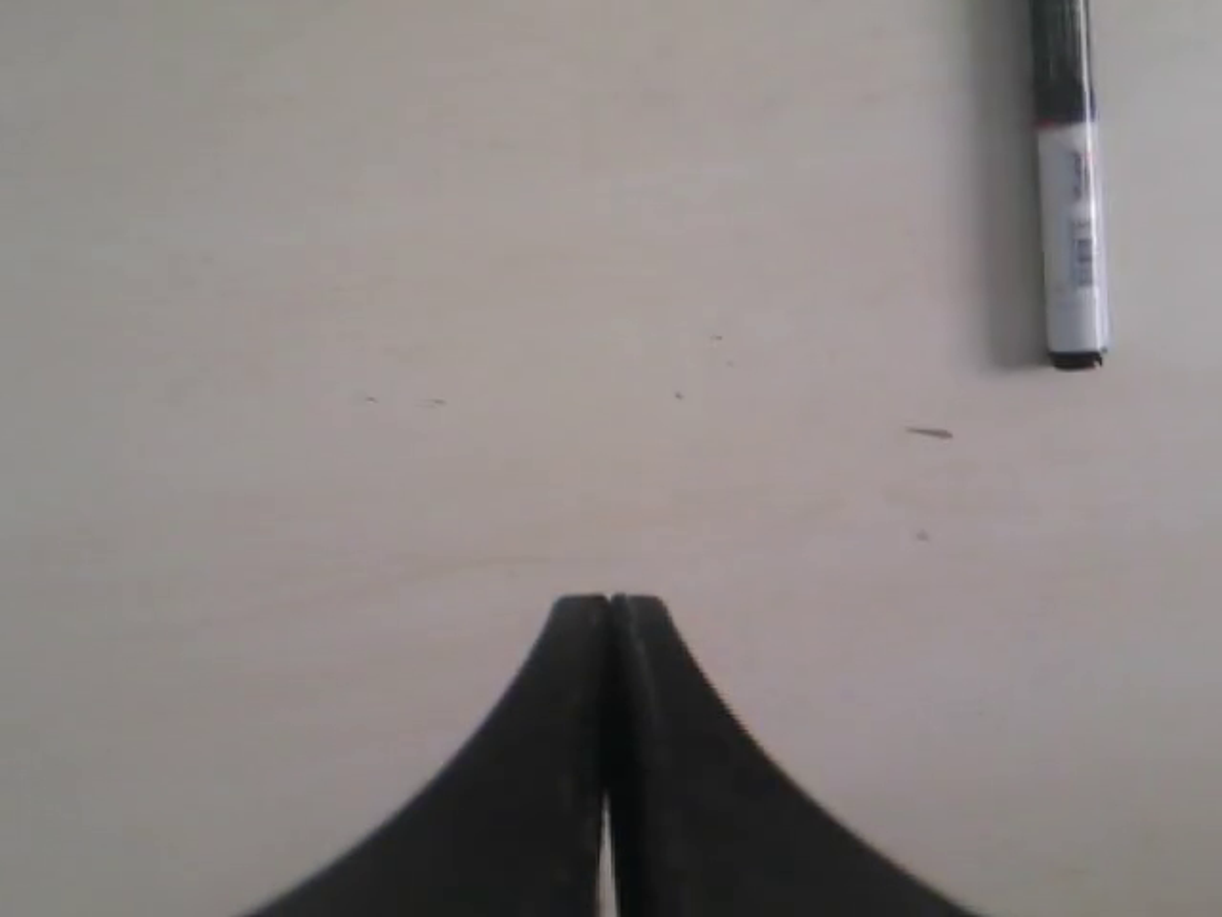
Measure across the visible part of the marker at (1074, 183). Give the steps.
Physical size ≈ 1.7 cm
Opposite edges: (1042, 186), (1099, 182)
Apparent size = √((1099 - 1042)² + (186 - 182)²) = 57 px
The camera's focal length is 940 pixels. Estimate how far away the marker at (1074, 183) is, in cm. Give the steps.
Depth = focal length · physical size / apparent size = 940 · 1.7 / 57 = 28.0 cm
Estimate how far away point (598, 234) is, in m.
0.264
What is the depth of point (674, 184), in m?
0.264
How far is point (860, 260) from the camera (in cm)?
27.1
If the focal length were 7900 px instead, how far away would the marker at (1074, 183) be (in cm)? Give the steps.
Depth = focal length · physical size / apparent size = 7900 · 1.7 / 57 = 235.6 cm
